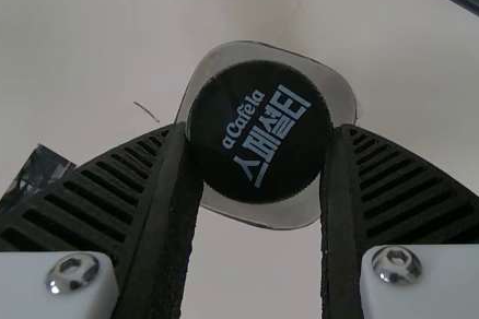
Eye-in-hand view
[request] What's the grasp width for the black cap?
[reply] 3.7 cm
